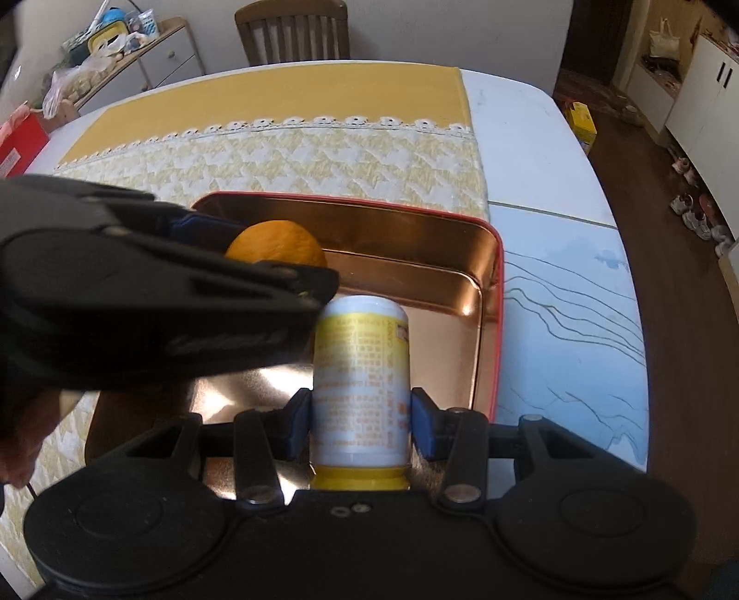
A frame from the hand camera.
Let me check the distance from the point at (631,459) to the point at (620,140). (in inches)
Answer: 88.8
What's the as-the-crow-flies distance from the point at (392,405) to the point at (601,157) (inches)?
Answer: 78.6
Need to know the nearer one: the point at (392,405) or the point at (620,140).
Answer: point at (392,405)
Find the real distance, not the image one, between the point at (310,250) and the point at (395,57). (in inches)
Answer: 44.1
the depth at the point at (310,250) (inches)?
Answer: 6.4
